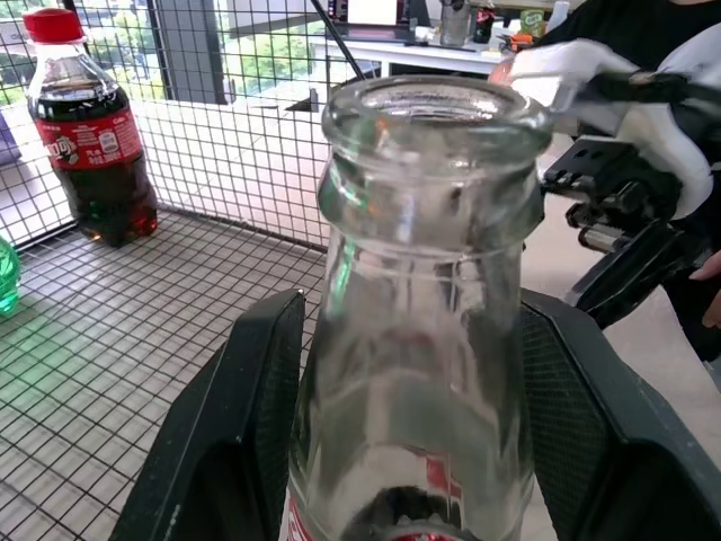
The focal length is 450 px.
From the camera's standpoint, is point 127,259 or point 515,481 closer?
point 515,481

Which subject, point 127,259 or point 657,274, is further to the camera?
point 127,259

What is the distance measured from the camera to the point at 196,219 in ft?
1.295

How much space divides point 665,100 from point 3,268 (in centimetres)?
36.4

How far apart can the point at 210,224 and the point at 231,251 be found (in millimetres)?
51

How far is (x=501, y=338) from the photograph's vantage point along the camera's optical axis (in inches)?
2.95

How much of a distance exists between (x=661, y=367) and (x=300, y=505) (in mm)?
240

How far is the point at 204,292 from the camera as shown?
30.9cm

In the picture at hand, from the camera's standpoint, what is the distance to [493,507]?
0.079 meters

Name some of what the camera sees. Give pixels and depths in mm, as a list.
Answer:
- red cap (54, 26): 269 mm

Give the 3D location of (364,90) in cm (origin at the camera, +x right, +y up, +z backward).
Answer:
(0.1, 3.3, -8.1)

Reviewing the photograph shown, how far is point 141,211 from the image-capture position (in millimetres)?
353

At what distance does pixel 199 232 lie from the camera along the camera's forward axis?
37.5 centimetres

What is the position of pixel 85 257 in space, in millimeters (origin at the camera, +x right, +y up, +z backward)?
(-212, 12, -340)

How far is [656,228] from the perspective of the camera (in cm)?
18.1

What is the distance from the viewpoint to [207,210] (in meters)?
0.405

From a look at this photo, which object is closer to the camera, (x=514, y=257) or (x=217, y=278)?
(x=514, y=257)
